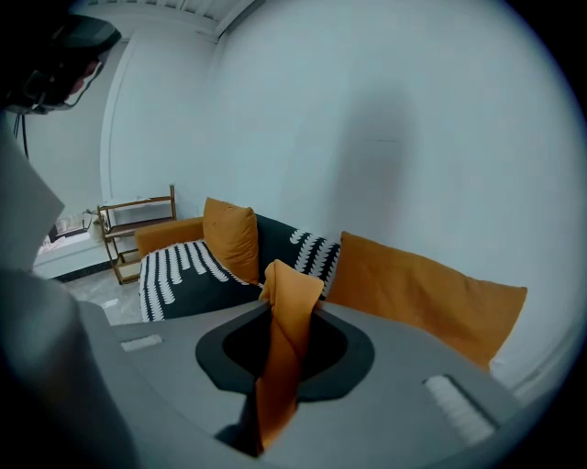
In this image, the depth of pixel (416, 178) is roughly 29.5 cm.
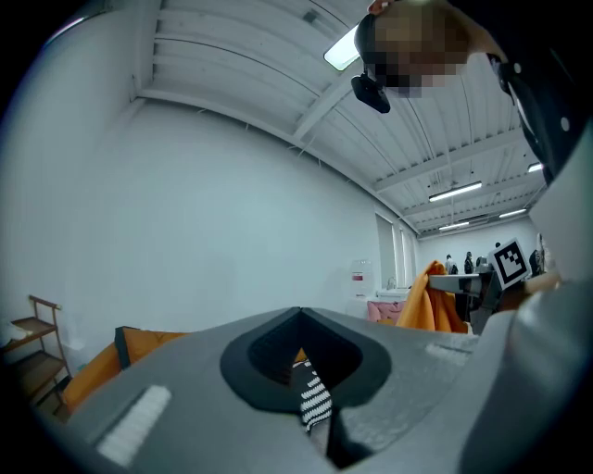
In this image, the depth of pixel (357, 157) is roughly 181.9 cm.
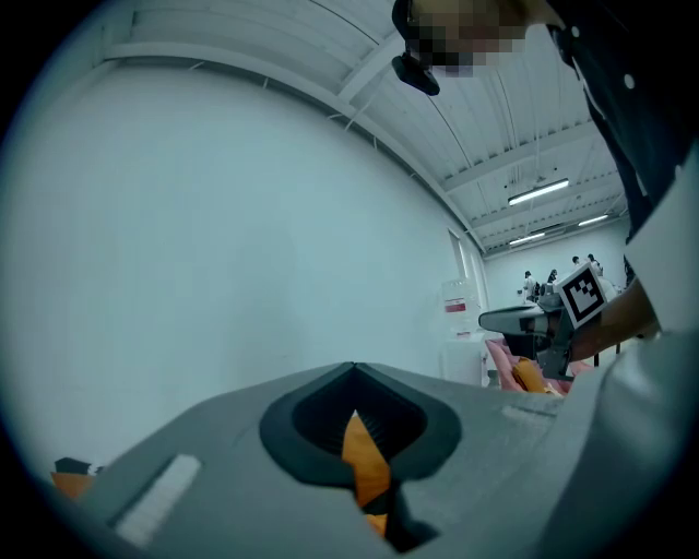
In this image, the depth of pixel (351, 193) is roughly 94.6 cm.
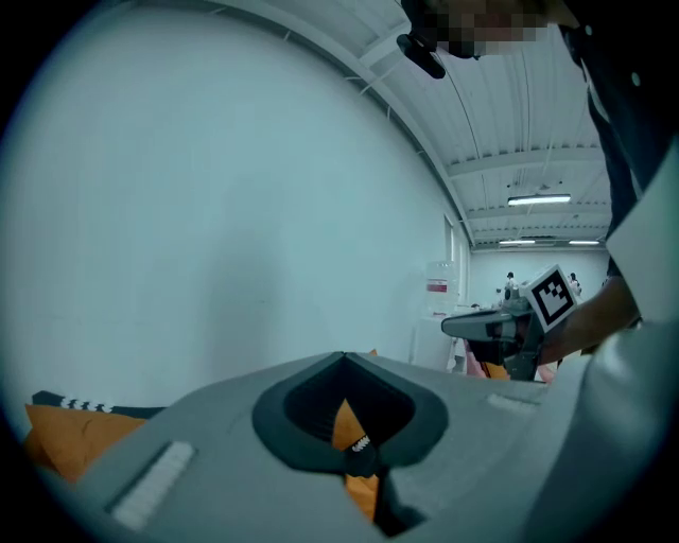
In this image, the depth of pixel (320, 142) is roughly 67.0 cm.
